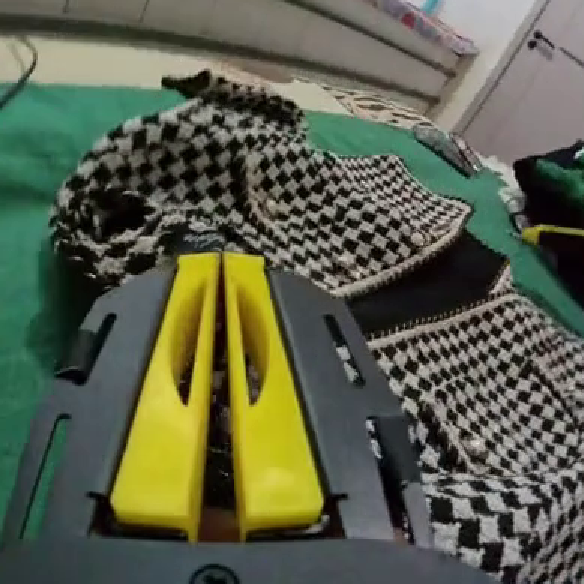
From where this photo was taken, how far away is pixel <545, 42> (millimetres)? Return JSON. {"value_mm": 2192}
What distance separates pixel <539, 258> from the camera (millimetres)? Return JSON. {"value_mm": 917}
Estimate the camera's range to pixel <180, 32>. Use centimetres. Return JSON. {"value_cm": 117}
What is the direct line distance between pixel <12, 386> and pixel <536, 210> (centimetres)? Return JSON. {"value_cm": 112}
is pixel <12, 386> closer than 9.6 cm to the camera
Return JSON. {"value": false}
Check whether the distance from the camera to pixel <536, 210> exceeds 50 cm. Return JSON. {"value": true}
